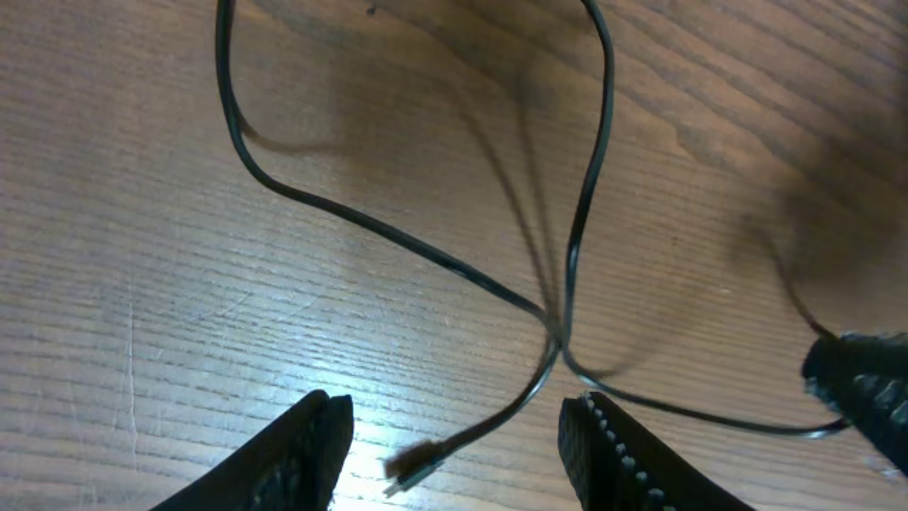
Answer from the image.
Prompt: Is the gripper to the left of the plug at (414,463) in the image?
(A) No
(B) Yes
Response: (A)

Prompt: Give the vertical distance between the gripper's pointing direction and the plug at (414,463) in the hand-mounted camera view.
(A) down: 9.5 centimetres
(B) up: 9.5 centimetres
Response: (A)

Prompt: What advance is still needed to bring the fingertips level with the plug at (414,463)?
(A) 2.2 centimetres
(B) 11.9 centimetres
(C) 6.7 centimetres
(D) 3.8 centimetres
Response: (C)

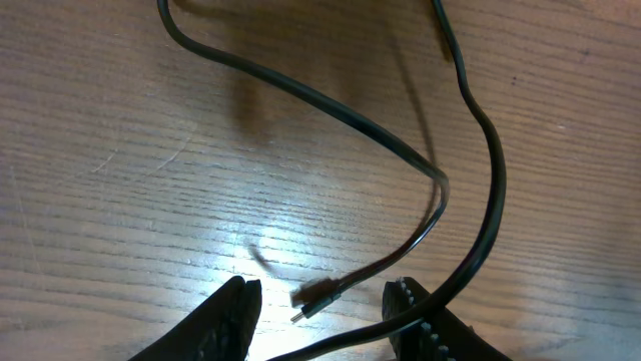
Prompt: What advance is still needed to bring the fingertips level with the plug at (316,294)?
(A) 5.6 centimetres
(B) 12.1 centimetres
(C) 2.5 centimetres
Response: (A)

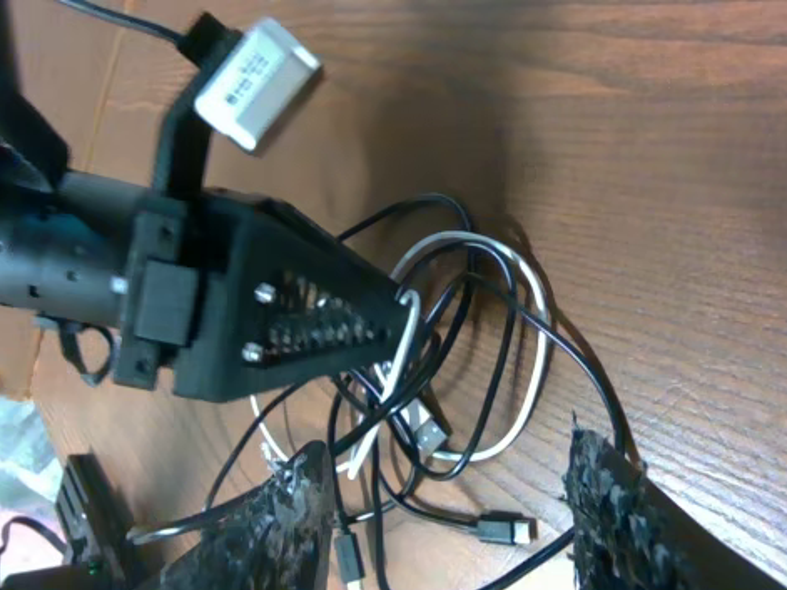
Prompt: What advance is still needed to bring the fingertips level with the plug at (505,528)?
(A) 4.2 centimetres
(B) 8.1 centimetres
Response: (B)

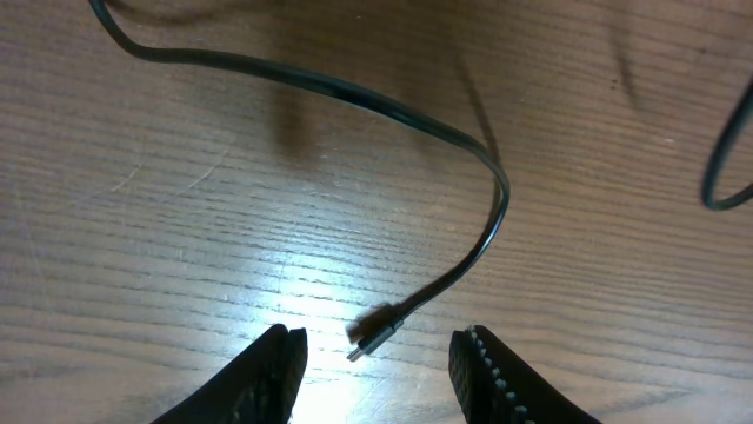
Prompt: What advance is still needed to bring the fingertips level with the plug at (378,325)?
(A) 8.9 centimetres
(B) 5.7 centimetres
Response: (B)

